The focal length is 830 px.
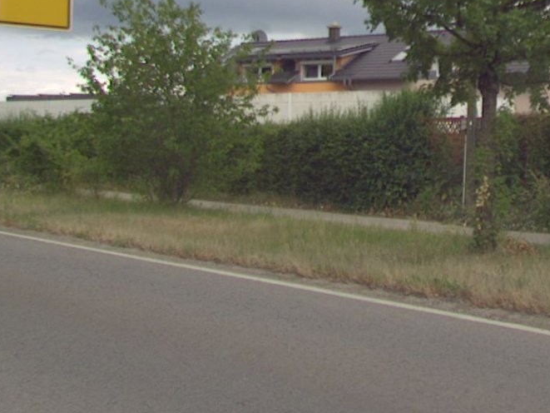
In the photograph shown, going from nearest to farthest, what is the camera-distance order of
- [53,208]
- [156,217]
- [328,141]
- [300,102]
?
[156,217]
[53,208]
[328,141]
[300,102]

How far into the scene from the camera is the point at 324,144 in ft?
59.5

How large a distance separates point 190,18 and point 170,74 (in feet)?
3.16

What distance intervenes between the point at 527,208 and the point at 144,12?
24.8 feet

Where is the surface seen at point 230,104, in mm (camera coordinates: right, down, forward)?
(-754, -1728, 14640)

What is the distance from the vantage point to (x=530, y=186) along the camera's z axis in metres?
15.3

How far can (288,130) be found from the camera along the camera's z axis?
62.6 ft

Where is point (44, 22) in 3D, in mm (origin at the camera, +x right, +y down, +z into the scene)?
(-5654, -4458, 21227)

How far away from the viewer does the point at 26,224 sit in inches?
507

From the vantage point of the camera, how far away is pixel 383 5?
8881 mm

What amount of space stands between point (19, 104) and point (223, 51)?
18044mm

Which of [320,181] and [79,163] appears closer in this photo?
[79,163]

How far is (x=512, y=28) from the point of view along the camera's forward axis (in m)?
8.80

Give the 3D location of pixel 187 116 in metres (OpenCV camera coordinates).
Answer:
(-1.52, -1.55, 15.06)

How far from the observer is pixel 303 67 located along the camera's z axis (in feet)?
135

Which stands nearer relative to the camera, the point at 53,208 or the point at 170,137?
the point at 170,137

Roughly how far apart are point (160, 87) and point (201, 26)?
125 cm

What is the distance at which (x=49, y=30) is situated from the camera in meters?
21.4

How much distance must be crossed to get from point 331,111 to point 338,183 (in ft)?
6.01

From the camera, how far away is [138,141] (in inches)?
529

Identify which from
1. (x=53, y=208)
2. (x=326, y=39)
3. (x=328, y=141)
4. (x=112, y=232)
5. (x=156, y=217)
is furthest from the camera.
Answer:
(x=326, y=39)

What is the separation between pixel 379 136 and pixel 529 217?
3.84m

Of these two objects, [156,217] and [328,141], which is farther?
[328,141]
